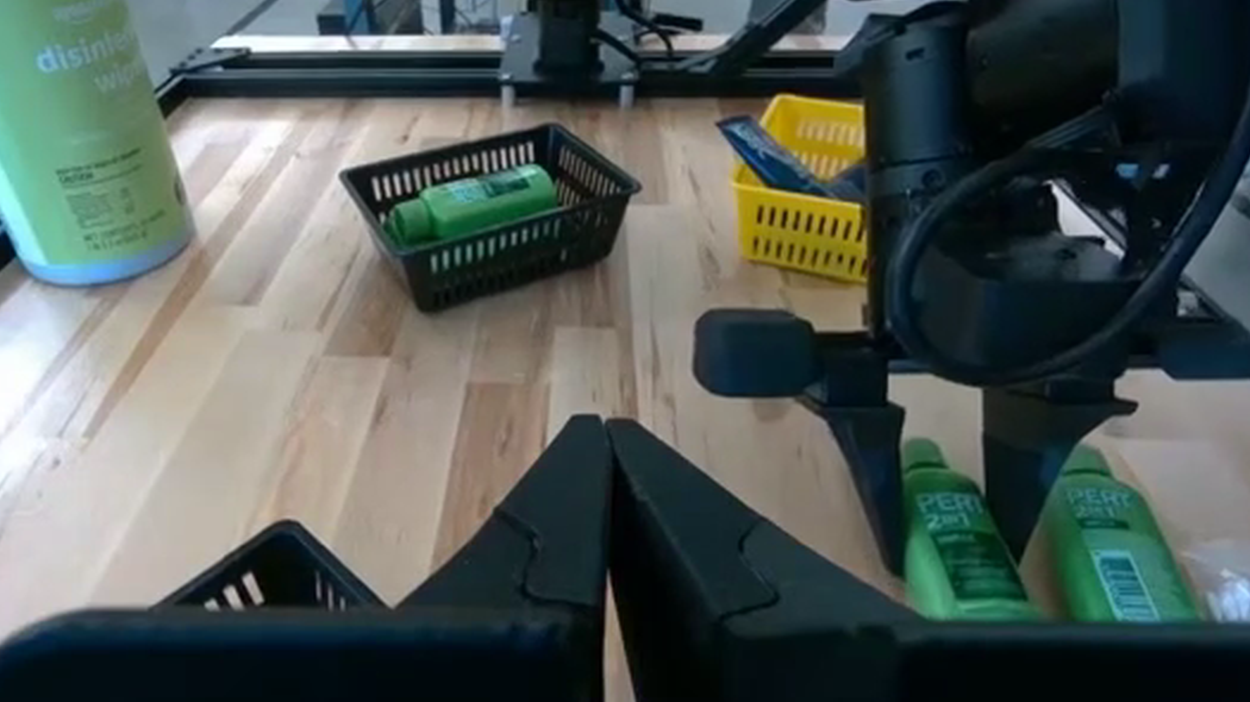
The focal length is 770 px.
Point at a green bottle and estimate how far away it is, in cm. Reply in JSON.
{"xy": [960, 565], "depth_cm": 27.8}
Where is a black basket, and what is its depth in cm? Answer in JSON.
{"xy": [558, 241], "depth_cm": 45.3}
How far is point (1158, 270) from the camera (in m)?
0.209
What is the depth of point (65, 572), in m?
0.315
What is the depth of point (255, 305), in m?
0.461
